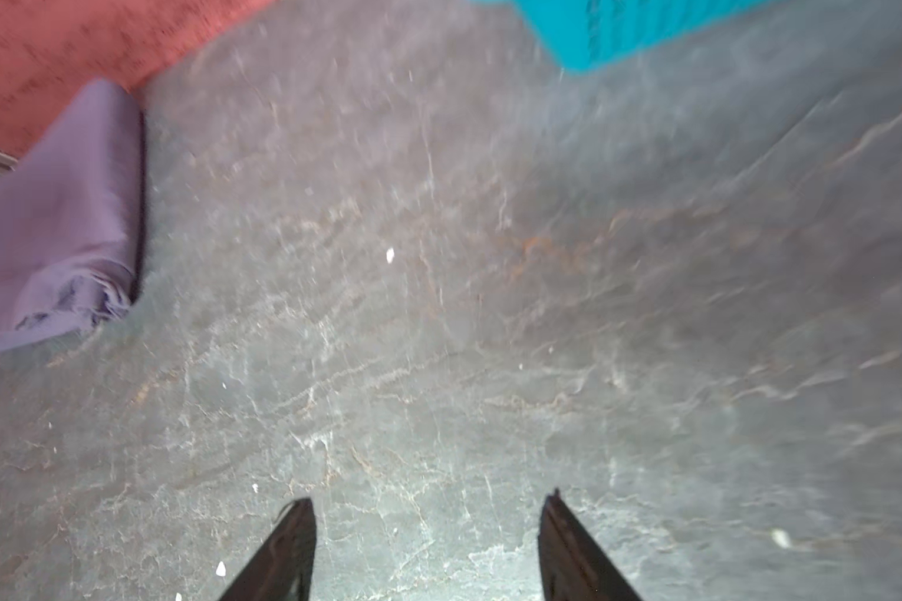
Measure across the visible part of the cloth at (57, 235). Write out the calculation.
Physical span ≈ 28.9 cm
Opposite edges: (23, 344), (108, 80)
Apparent span = √((108 - 23)² + (344 - 80)²) = 277 px
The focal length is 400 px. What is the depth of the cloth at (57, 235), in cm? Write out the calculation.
Distance from the camera = focal length · physical span / apparent span = 400 · 28.9 / 277 = 41.7 cm
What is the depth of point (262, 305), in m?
0.322
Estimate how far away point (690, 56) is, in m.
0.215
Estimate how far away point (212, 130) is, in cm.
40.2
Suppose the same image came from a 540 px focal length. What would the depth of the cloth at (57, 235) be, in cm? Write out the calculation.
Distance from the camera = focal length · physical span / apparent span = 540 · 28.9 / 277 = 56.3 cm
